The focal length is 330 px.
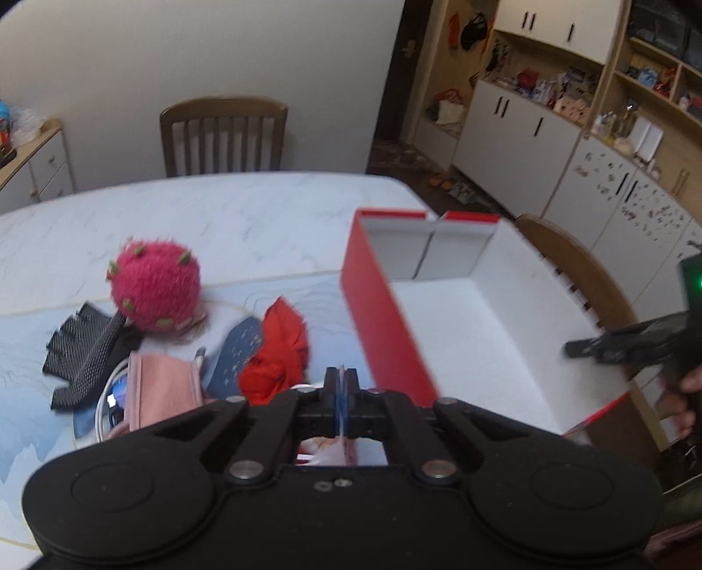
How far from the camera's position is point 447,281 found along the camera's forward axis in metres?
0.419

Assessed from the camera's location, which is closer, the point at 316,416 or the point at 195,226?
the point at 316,416

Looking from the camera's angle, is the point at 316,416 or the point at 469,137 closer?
the point at 316,416

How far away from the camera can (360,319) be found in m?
0.316

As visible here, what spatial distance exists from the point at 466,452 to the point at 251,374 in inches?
7.98

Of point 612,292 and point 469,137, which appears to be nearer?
point 612,292

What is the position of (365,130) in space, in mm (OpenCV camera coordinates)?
(66, -685, 1179)

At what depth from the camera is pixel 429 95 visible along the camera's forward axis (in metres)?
2.329

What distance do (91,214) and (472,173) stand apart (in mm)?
2283

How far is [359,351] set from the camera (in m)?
0.322

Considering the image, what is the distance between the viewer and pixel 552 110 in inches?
55.36

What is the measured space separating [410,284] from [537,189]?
1732 mm

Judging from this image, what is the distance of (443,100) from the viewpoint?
2.227 meters

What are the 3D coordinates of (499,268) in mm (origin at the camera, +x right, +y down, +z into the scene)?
(187, -40, 374)

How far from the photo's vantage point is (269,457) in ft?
0.210

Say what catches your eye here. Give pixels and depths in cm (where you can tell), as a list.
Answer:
- pink fuzzy ball [153, 289]: 24.1 cm
- red box [381, 316]: 26.1 cm
- printed face mask [335, 451]
- marble table [219, 219]: 42.9 cm
- black dotted glove [81, 355]: 24.3 cm
- red cloth [278, 355]: 26.0 cm

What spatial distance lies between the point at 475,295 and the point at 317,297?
20.8 cm

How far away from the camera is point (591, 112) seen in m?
1.179
